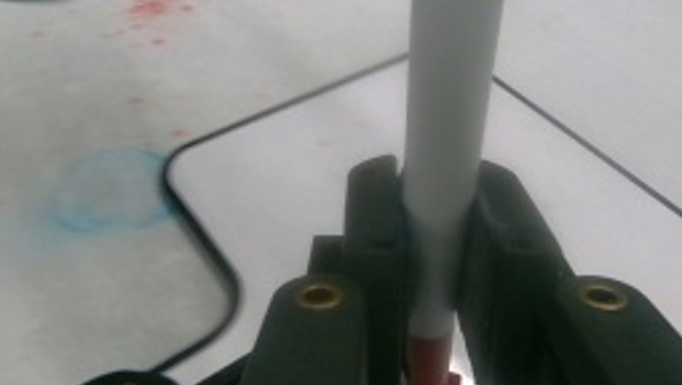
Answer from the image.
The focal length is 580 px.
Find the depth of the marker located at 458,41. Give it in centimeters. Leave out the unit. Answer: 7.3
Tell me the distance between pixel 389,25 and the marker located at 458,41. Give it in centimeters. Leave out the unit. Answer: 24.7
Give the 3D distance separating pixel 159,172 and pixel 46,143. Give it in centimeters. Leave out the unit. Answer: 4.9
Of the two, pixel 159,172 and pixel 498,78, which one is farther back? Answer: pixel 498,78
